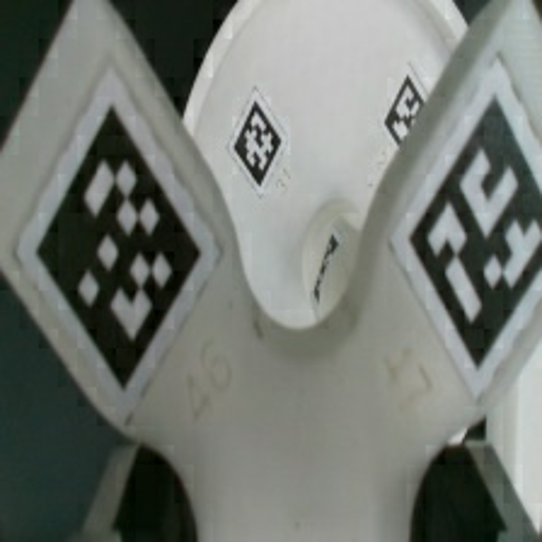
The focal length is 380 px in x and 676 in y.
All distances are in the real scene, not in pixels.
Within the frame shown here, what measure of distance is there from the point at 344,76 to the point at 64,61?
0.179 metres

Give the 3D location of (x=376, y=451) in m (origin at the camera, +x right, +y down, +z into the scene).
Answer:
(0.019, 0.020, 0.073)

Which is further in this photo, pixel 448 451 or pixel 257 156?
pixel 257 156

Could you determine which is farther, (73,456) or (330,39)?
(73,456)

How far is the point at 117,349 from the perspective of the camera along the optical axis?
67 mm

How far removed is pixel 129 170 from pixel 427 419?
0.058 metres

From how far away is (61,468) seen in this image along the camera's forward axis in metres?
0.237

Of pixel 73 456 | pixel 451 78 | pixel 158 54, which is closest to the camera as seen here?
pixel 451 78

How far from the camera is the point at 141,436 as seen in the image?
0.071 metres

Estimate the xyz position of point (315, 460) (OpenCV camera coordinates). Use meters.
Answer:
(0.008, 0.021, 0.074)

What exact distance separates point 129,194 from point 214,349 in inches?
0.81

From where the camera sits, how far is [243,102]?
214 millimetres

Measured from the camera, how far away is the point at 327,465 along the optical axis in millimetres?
74

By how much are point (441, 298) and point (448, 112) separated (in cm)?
1.8

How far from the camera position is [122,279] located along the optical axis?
0.065m

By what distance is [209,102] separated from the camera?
0.207 meters

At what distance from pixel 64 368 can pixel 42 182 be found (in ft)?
0.638

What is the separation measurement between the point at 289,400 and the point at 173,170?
0.031 meters

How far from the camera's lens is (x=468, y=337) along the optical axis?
2.65 inches

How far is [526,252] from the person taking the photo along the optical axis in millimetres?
65

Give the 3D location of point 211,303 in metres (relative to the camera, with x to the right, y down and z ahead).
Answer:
(-0.011, 0.004, 0.067)

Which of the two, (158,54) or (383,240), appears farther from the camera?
(158,54)

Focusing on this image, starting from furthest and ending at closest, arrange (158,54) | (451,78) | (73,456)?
(73,456)
(158,54)
(451,78)
